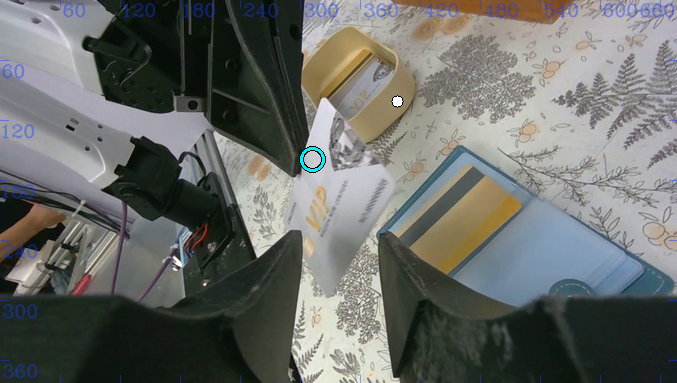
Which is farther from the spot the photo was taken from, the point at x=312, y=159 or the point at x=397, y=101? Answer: the point at x=397, y=101
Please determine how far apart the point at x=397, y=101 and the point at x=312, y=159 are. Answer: roughly 8.4 inches
